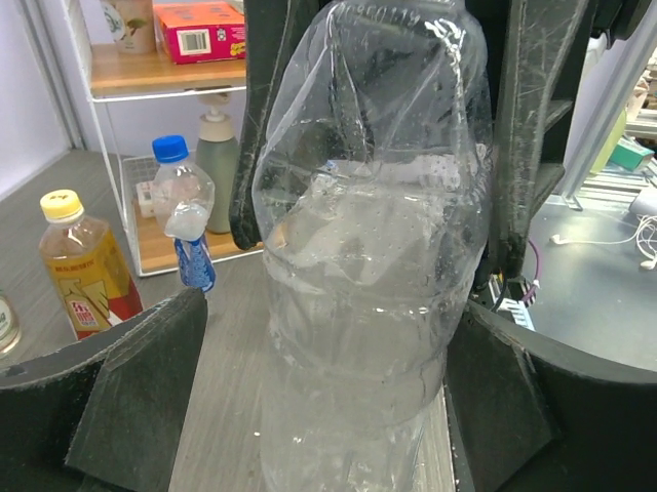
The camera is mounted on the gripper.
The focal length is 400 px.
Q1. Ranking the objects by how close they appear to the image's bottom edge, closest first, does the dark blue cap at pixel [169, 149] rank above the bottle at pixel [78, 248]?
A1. no

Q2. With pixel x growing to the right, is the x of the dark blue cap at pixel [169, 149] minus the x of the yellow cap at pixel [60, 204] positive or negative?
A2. positive

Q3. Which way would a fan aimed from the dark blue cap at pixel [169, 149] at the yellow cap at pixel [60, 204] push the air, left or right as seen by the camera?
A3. left

